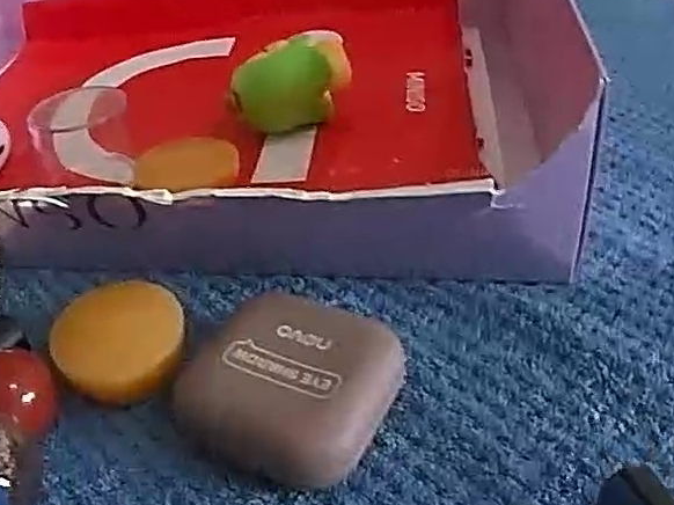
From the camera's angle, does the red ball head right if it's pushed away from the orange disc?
no
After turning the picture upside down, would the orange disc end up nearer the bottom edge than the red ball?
yes
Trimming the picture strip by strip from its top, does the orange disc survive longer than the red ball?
no
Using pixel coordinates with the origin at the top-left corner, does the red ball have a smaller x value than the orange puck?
yes
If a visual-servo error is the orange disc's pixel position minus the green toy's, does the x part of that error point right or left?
left
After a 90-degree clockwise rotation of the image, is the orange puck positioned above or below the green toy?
above
